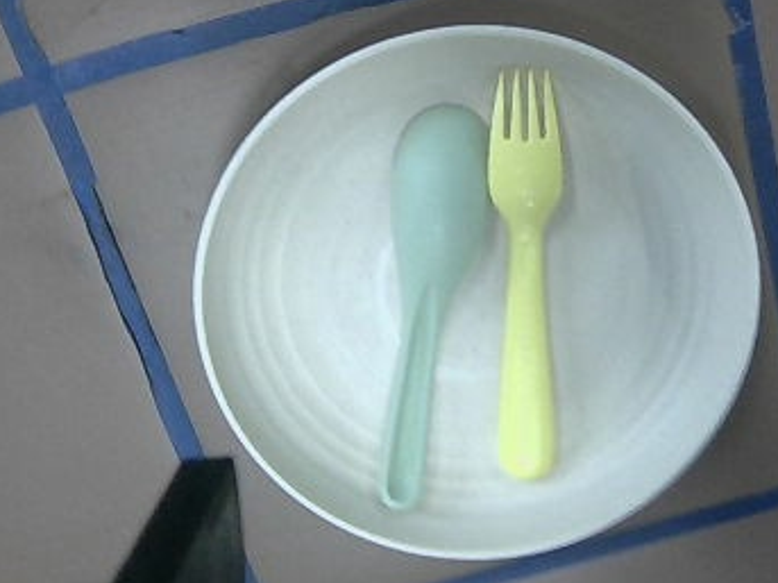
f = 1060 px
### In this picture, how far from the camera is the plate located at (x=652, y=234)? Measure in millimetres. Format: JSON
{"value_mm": 397}

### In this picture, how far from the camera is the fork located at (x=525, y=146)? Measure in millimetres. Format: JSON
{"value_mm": 362}

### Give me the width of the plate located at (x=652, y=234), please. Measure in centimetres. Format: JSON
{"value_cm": 19.8}

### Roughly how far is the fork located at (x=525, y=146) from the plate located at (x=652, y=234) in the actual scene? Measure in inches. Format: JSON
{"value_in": 2.7}

